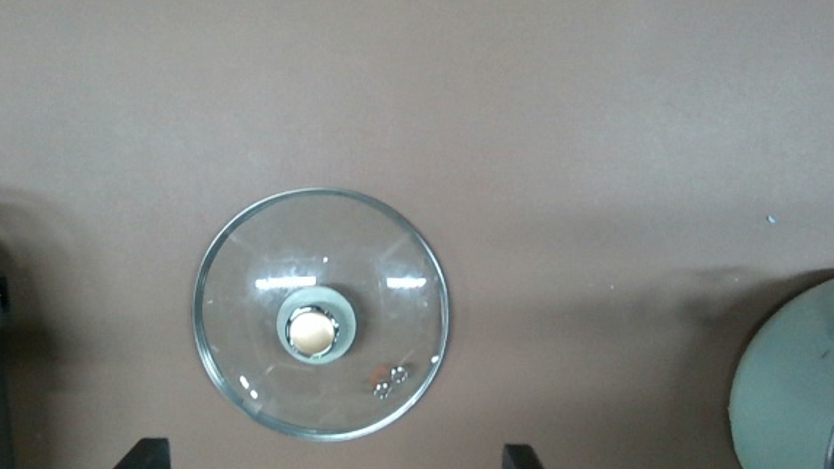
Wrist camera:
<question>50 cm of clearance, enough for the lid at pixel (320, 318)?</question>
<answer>Yes.</answer>
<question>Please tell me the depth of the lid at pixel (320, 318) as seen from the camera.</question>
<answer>The camera is 47.3 cm from the lid at pixel (320, 318).</answer>
